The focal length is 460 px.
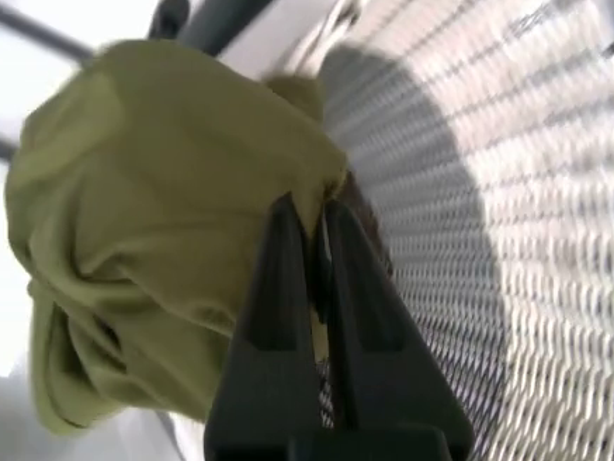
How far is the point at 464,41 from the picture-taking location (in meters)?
0.35

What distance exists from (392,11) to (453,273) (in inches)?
10.60

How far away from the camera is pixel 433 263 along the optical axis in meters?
0.51

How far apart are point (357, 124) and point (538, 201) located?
189mm

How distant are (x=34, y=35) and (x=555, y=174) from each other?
564mm

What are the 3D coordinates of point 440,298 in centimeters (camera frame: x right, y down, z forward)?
(14.5, 7.5, 51.5)

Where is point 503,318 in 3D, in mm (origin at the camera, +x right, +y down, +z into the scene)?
(186, 84, 451)

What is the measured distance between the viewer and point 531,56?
0.33 meters

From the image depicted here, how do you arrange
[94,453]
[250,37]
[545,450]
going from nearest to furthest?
1. [250,37]
2. [545,450]
3. [94,453]

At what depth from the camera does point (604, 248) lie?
0.35 meters

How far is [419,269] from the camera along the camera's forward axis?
0.53m

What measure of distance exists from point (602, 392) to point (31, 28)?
67.8cm

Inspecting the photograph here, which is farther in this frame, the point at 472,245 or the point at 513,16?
the point at 472,245

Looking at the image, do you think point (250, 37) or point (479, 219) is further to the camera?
point (479, 219)

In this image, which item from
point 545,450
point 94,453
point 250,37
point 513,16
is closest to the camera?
point 250,37

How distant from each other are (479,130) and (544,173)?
0.06 metres

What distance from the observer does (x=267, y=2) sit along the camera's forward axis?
196 mm

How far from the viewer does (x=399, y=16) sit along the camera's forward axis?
341mm

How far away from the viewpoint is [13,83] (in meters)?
0.50

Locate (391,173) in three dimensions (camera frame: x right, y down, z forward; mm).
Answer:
(89, -61, 499)

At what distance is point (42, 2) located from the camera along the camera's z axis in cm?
51.1

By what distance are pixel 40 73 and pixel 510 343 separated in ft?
1.95

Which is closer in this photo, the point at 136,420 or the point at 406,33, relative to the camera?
the point at 406,33
